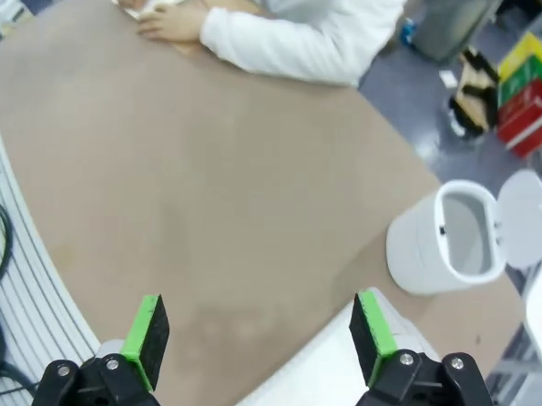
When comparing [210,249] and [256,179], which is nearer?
[210,249]

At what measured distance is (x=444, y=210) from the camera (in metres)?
0.446

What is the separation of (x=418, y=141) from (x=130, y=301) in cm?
167.8

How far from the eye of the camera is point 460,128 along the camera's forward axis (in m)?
1.633

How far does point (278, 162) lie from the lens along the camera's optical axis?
513 millimetres

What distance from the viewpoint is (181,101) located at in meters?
0.527

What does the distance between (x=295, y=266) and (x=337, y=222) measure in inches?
3.70

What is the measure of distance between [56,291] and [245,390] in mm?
400

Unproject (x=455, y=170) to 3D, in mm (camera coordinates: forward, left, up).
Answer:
(1653, -1028, 183)

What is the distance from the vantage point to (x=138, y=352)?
0.094 metres

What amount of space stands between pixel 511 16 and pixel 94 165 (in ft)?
13.776

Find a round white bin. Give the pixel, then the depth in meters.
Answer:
(460, 238), 0.456 meters

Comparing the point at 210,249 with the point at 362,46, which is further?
the point at 362,46

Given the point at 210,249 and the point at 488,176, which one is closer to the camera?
the point at 210,249

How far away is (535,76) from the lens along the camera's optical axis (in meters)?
1.503

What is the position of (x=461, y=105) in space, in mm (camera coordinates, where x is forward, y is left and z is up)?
(1660, -1113, 575)

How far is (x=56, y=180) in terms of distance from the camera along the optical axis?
451mm

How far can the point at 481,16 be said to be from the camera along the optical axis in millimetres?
1409
